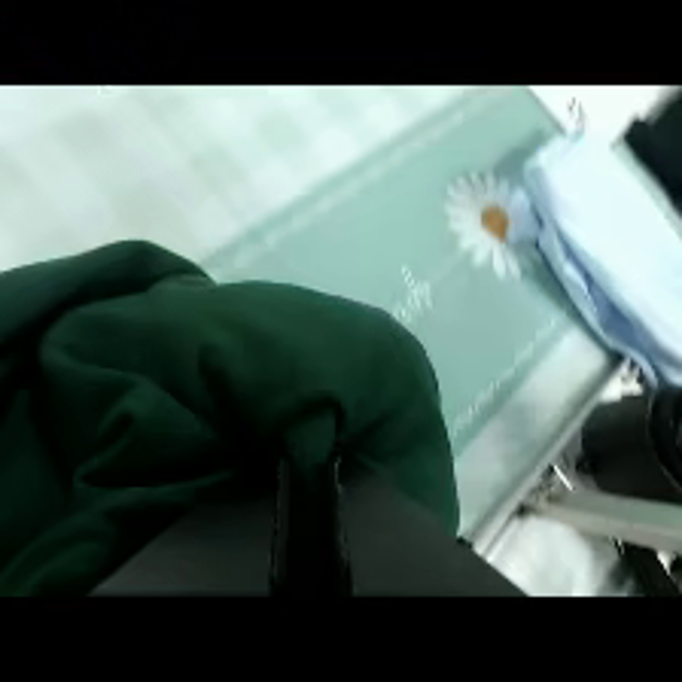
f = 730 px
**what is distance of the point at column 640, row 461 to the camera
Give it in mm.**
581 mm

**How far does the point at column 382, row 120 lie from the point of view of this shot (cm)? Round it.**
70 cm

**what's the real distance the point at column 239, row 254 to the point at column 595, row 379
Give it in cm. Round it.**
37 cm

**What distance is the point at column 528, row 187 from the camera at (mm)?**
722 mm

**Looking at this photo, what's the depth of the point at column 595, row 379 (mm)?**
709 mm

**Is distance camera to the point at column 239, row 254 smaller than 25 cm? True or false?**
false

